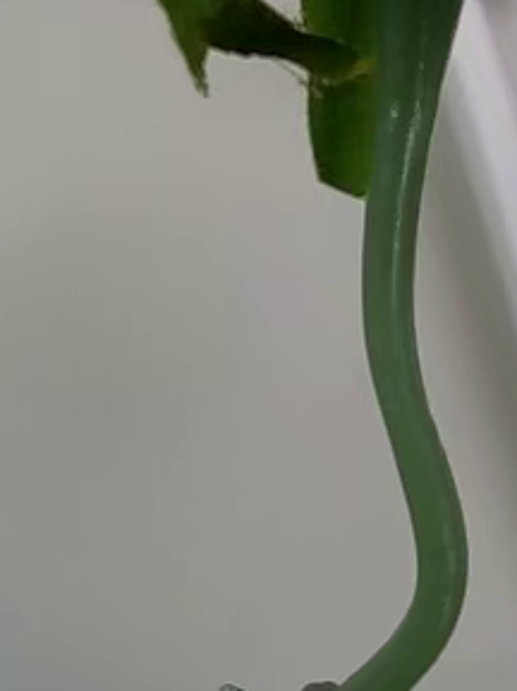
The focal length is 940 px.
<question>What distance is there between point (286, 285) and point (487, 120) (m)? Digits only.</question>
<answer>0.095</answer>
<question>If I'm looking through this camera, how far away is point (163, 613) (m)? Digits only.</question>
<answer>0.379</answer>
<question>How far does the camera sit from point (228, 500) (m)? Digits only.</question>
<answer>0.361</answer>
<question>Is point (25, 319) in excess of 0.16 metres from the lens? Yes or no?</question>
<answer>yes</answer>
